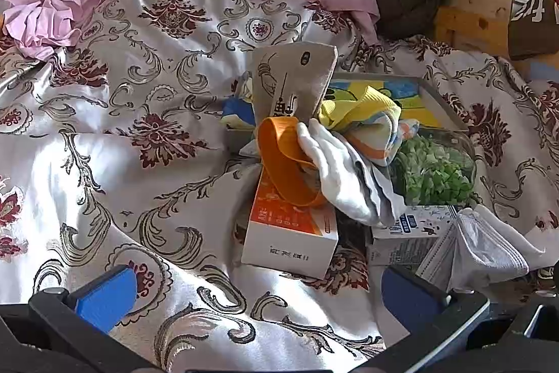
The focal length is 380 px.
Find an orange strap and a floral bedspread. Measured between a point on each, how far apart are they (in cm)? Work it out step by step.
Orange strap: at (279, 157), depth ≈ 36.7 cm
Floral bedspread: at (51, 142), depth ≈ 35.2 cm
Gap across the image ≈ 23.5 cm
Depth gap = 36.7 - 35.2 = 1.5 cm
Distance = √(gap across the image² + depth gap²) = √(23.5² + 1.5²) = 23.5 cm
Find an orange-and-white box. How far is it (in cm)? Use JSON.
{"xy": [290, 233], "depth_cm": 32.0}
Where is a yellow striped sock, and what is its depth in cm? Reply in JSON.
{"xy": [371, 121], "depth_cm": 36.7}
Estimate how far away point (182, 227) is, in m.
0.359
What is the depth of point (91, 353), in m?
0.065
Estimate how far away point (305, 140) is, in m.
0.341
